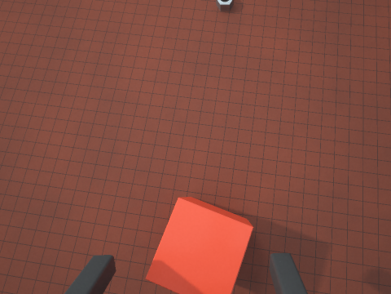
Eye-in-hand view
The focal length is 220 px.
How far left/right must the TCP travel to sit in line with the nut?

right 2 cm

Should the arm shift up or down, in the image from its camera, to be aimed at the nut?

up

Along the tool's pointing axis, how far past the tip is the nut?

around 15 cm

